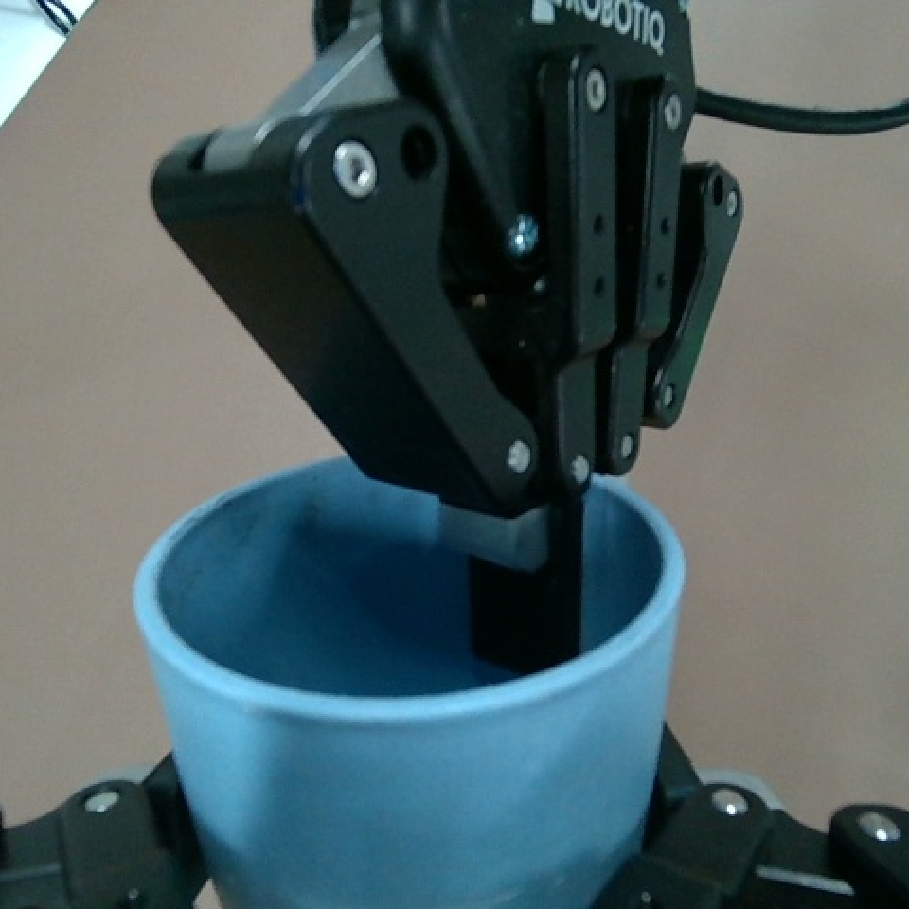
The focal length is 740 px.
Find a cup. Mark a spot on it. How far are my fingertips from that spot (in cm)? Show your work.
Where the fingertips would meet: pixel (439, 740), depth: about 16.4 cm
Cup: pixel (413, 741), depth: about 8.3 cm
Ahead = object depth - fingertip depth = 8.3 - 16.4 = -8.1 cm
Right of the fingertips: about 0.2 cm
Down from the fingertips: about -3.1 cm
Total distance = sqrt(ahead^2 + right^2 + down^2) = sqrt((-8.1)^2 + 0.2^2 + (-3.1)^2) = 8.7 cm
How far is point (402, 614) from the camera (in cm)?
16.3
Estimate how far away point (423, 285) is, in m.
0.101
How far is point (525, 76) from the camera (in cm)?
10.7
